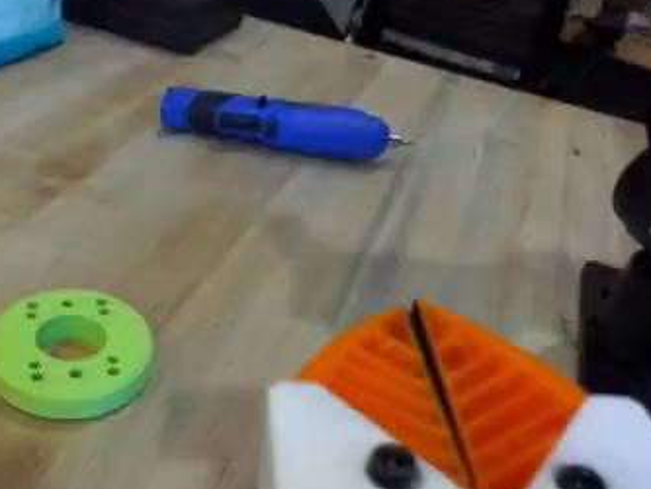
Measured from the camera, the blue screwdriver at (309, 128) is 61.6 centimeters away.
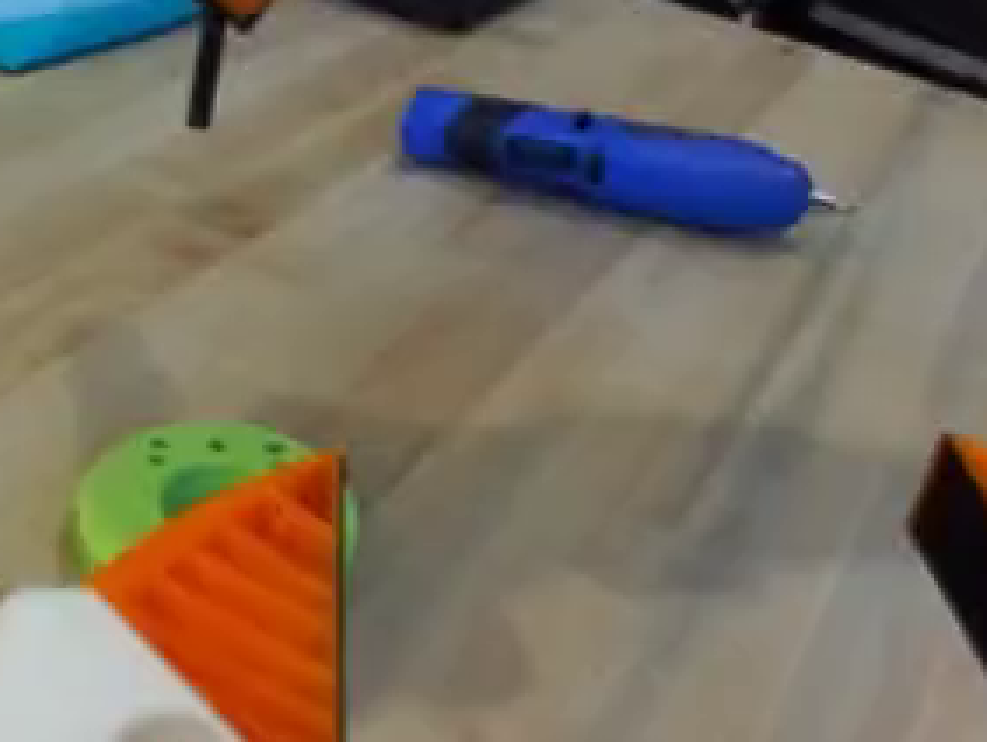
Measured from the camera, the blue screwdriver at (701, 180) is 61.3 centimeters away.
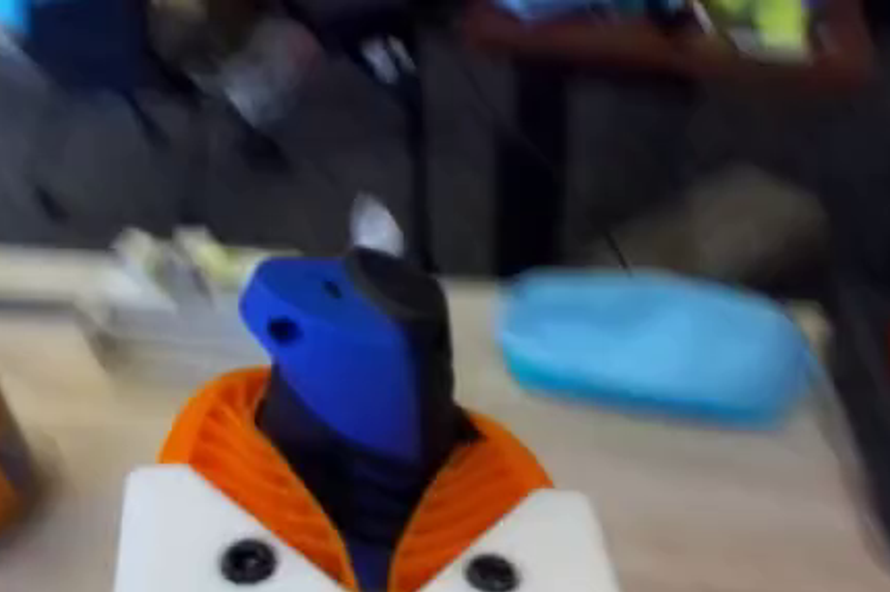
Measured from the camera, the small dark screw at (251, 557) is 14.0 centimeters away.
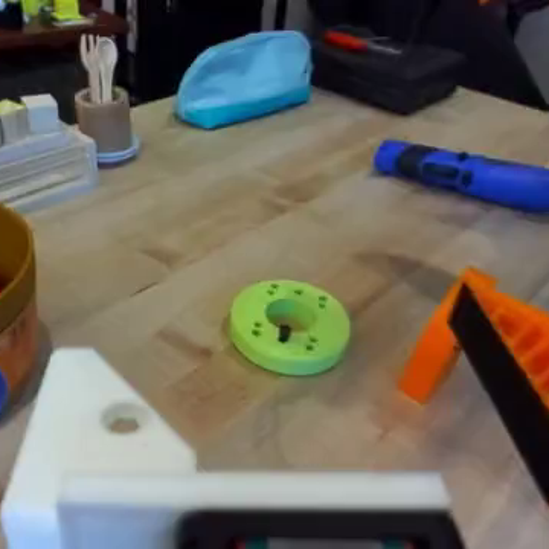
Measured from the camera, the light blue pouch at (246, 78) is 73.0 centimeters away.
